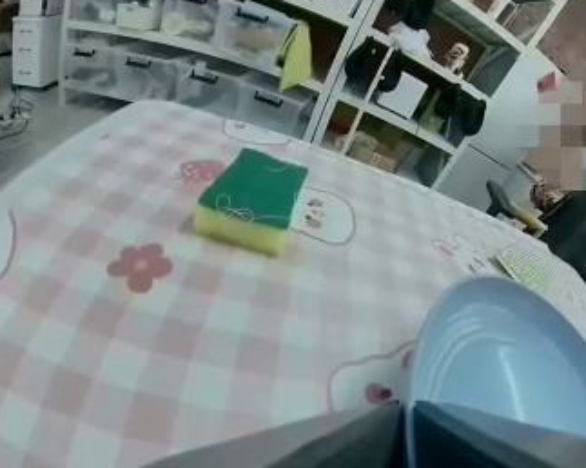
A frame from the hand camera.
the point at [329, 136] depth (from camera): 2.07 meters.
the point at [166, 135] or the point at [254, 113] in front: The point at [166, 135].
3D distance between the point at [329, 136] and the point at [503, 147]: 1.32 meters.
